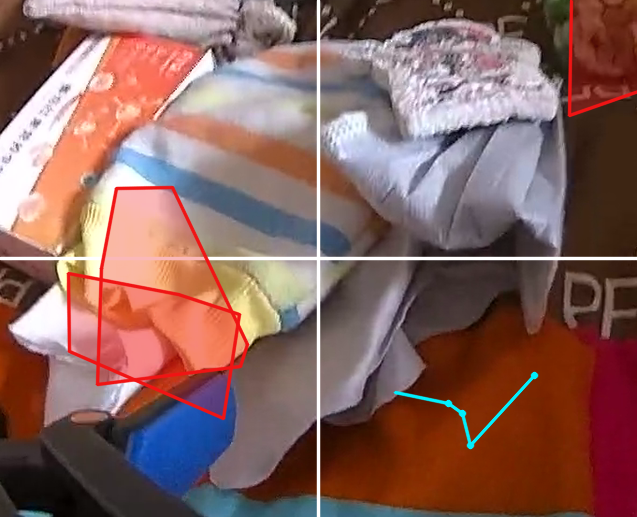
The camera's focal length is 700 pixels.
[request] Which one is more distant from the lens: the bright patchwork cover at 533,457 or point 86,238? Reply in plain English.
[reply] That's point 86,238.
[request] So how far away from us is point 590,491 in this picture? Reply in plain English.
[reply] Estimated at 0.174 m.
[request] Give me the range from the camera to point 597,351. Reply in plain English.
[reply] It's 0.203 m away.
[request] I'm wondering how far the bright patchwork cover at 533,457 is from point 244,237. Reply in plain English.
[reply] My estimate is 0.131 m.
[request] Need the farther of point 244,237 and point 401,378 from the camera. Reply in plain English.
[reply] Point 244,237, I'd say.
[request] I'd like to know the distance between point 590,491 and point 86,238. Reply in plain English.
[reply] Close to 0.199 m.
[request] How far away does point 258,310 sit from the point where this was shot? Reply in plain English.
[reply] Close to 0.234 m.
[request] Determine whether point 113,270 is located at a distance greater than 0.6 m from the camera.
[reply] Nope
